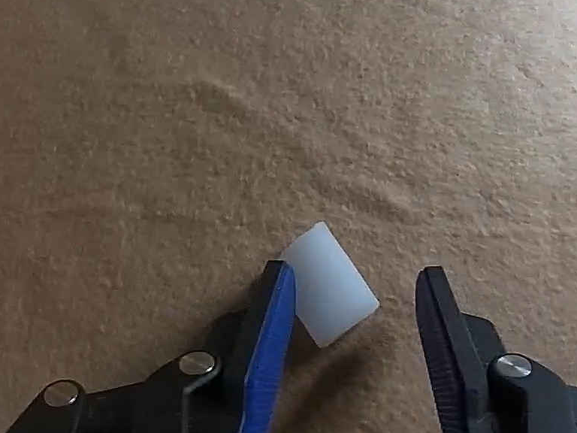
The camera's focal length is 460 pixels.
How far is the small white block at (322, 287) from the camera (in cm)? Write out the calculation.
Physical span ≈ 3.0 cm
Opposite edges: (291, 242), (351, 328)
Apparent span = √((351 - 291)² + (328 - 242)²) = 105 px
Distance from the camera = focal length × physical span / apparent span = 460 × 3.0 / 105 = 13.1 cm
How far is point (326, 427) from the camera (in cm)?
11.6
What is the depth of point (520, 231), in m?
0.154
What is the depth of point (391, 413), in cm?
12.1
